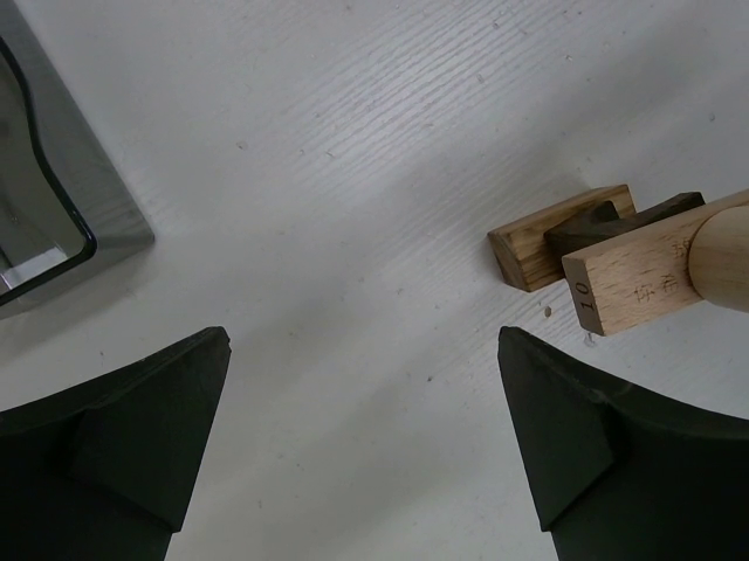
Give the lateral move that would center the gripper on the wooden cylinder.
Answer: 9.5 cm to the right
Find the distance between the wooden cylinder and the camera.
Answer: 11.8 cm
